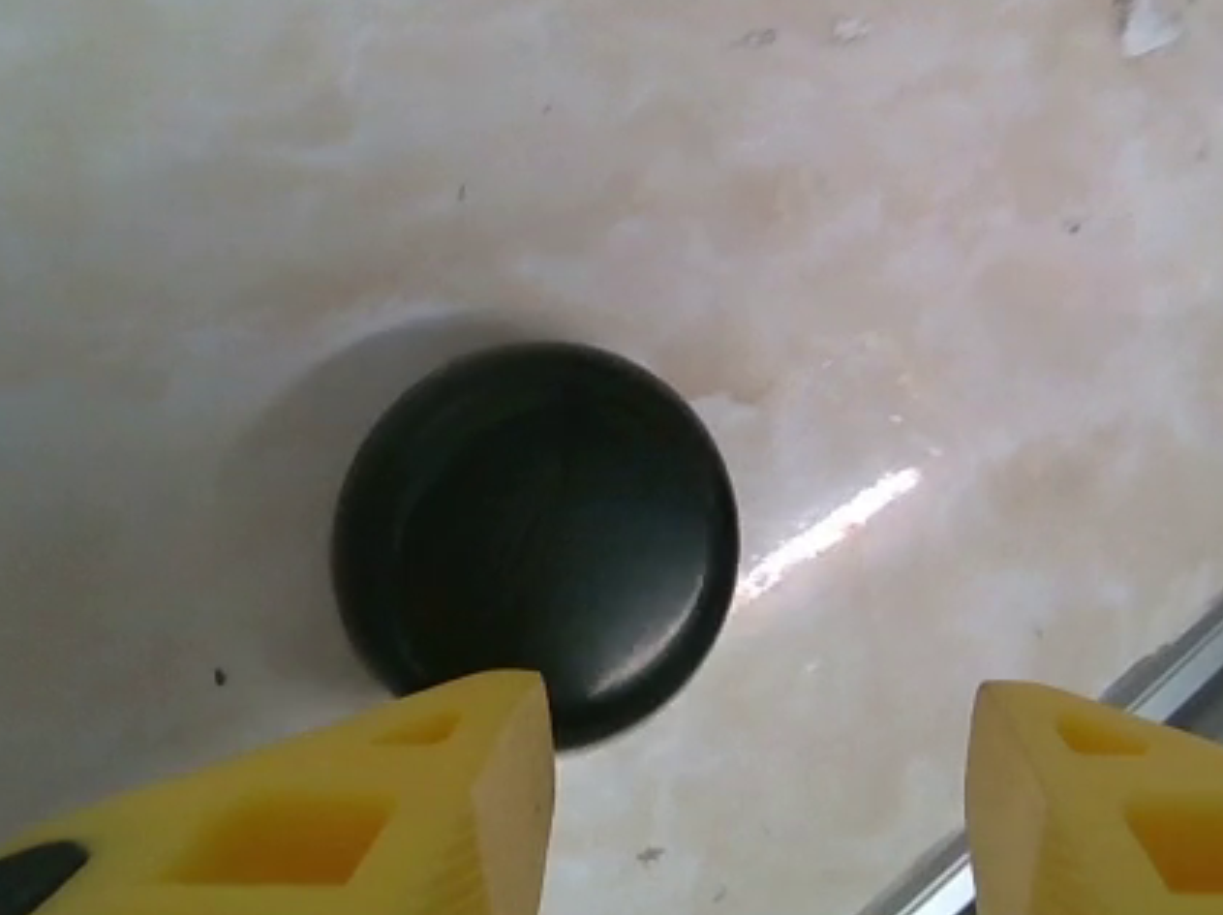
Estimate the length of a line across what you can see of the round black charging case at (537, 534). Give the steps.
True size ≈ 4.8 cm
Endpoints: (350, 470), (729, 600)
Apparent size = √((729 − 350)² + (600 − 470)²) = 401 px
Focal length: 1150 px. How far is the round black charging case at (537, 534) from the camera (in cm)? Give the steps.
Distance from the camera = focal length × true size / apparent size = 1150 × 4.8 / 401 = 13.8 cm
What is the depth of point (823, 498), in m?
0.172
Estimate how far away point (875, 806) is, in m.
0.174
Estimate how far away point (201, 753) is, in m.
0.132
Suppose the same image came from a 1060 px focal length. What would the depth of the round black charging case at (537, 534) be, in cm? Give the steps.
Distance from the camera = focal length × true size / apparent size = 1060 × 4.8 / 401 = 12.7 cm
